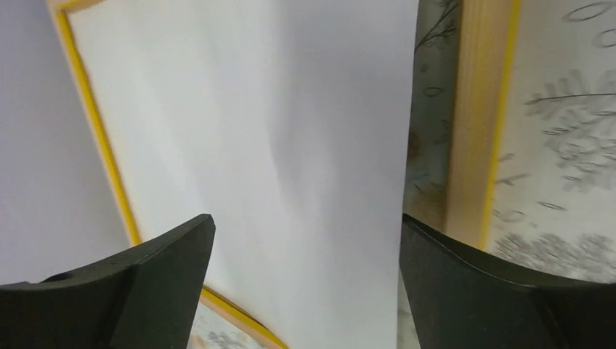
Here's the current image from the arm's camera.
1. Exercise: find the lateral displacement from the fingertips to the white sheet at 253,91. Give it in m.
0.036 metres to the left.
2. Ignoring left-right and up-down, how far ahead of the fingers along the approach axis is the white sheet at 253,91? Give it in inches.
About 3.9 inches.
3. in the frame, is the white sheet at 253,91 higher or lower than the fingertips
Higher.
